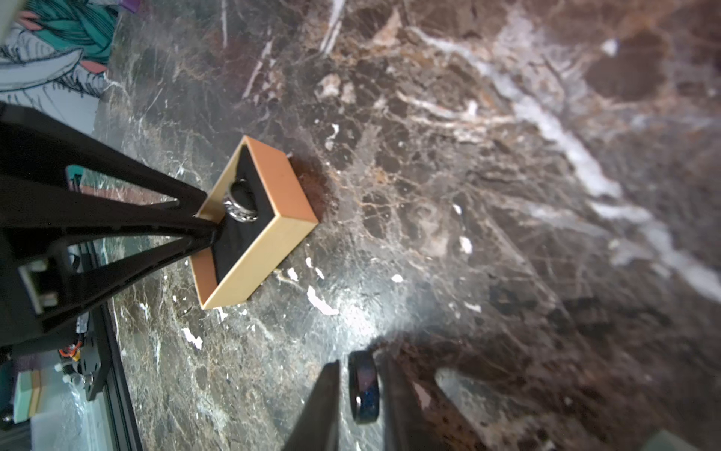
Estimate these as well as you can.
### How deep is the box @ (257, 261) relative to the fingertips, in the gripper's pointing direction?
42 millimetres

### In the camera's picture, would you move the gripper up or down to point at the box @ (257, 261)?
Up

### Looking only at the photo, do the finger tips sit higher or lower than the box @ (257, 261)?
Lower

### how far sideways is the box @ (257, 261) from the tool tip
49 millimetres left

